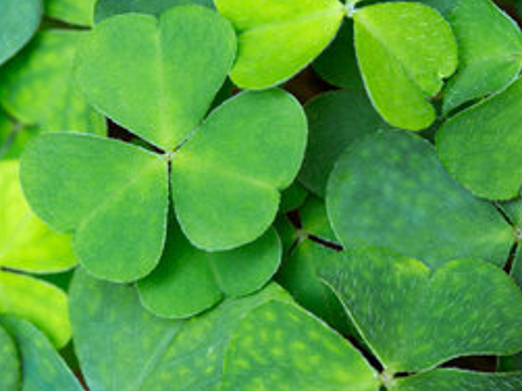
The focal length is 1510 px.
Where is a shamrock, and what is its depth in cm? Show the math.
Location: (175, 152)
Edge pixels: (73, 246), (233, 36)
Size in the image = sqrt((233 - 73)^2 + (246 - 36)^2) = 264 px
Actual size: about 2.9 cm
Distance from the camera = focal length * actual size / size in the image = 1510 * 2.9 / 264 = 16.6 cm
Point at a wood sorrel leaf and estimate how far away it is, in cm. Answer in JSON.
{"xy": [427, 308], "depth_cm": 15.9}
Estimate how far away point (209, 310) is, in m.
0.169
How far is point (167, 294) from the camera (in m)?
0.168
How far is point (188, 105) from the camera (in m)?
0.165
